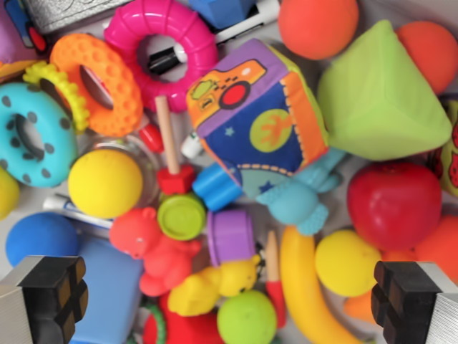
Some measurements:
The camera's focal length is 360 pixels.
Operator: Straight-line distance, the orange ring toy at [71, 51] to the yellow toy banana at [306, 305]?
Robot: 12.3 inches
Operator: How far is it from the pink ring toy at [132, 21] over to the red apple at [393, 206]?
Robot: 9.9 inches
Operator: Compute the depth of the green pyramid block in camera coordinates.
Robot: 9.8 inches
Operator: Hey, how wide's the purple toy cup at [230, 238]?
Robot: 1.6 inches
